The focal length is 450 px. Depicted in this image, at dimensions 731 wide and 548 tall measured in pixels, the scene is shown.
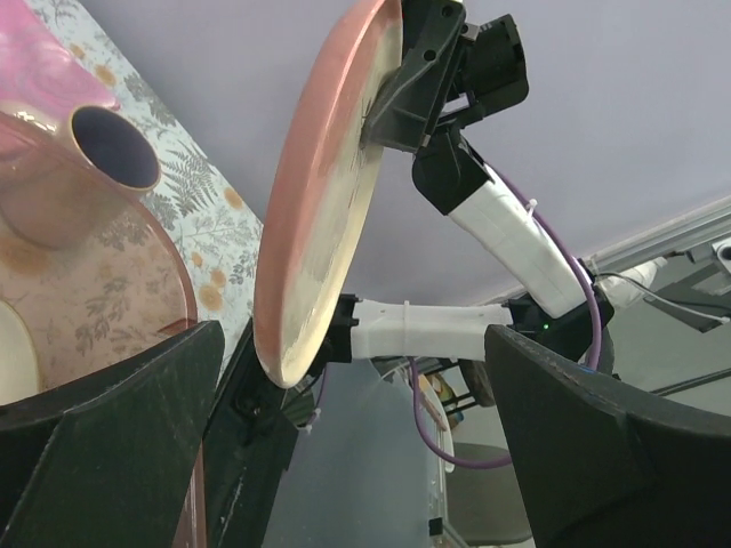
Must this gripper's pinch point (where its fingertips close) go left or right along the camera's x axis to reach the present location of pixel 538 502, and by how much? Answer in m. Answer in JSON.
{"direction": "right", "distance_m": 0.045}

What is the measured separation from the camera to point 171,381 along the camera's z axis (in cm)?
11.0

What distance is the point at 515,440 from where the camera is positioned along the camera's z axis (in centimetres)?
12.0

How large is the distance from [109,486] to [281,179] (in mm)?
102

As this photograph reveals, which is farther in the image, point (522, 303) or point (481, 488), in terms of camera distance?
point (481, 488)

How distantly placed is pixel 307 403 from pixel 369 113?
477 mm

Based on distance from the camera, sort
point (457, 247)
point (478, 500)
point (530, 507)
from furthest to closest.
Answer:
1. point (478, 500)
2. point (457, 247)
3. point (530, 507)

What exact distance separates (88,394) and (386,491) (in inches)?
29.25

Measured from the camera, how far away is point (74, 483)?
7.3cm

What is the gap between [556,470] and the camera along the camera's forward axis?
9.6 cm

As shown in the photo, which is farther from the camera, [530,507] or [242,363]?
[242,363]

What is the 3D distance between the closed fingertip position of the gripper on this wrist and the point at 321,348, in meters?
0.41

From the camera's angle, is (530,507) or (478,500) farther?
(478,500)

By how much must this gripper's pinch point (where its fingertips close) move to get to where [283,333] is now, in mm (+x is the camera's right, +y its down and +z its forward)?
(-28, 4, 31)

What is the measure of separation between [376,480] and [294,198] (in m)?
0.68

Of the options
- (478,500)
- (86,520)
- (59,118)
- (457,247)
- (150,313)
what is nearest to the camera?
(86,520)

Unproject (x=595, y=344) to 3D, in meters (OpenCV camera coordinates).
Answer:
(0.246, 0.068, 0.458)

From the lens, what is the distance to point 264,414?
1.810ft

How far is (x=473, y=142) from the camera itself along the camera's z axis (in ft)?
2.31

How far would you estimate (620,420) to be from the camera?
0.240 ft

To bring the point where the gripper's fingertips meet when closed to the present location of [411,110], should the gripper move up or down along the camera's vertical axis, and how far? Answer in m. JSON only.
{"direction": "up", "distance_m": 0.136}

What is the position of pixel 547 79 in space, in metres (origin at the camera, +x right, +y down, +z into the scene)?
(0.279, -0.290, 0.648)

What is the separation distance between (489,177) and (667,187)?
48.5 cm

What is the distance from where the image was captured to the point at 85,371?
0.40 metres

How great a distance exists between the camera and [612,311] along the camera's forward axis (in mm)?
481

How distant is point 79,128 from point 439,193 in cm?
32.1

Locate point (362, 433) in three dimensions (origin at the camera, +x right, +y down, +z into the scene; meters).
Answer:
(0.010, 0.263, 0.758)
